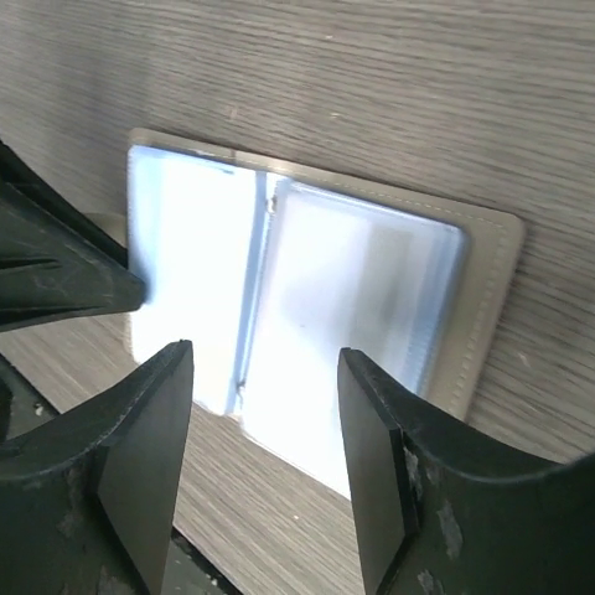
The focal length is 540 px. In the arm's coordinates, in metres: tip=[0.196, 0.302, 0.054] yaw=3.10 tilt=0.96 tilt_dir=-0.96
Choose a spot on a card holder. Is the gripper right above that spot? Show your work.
Card holder: pixel (337, 273)
Where the gripper would land: (326, 339)
Offset right in the picture: about 0.004 m
Offset up in the picture: about 0.021 m
Picture right, in the arm's axes = (cos(yaw), sin(yaw)) = (cos(3.10), sin(3.10)) = (-0.999, 0.042)
Picture up, in the arm's axes = (-sin(yaw), cos(yaw)) = (-0.042, -0.999)
Move = offset right * picture right + offset up * picture up = 0.004 * (-0.999, 0.042) + 0.021 * (-0.042, -0.999) = (-0.005, -0.021) m
Target = tip + move = (0.196, 0.302) + (-0.005, -0.021) = (0.191, 0.281) m
Distance to move = sqrt((-0.005)^2 + (-0.021)^2) = 0.022 m
Lined up (within 0.02 m)? 0.022 >= 0.02, so no
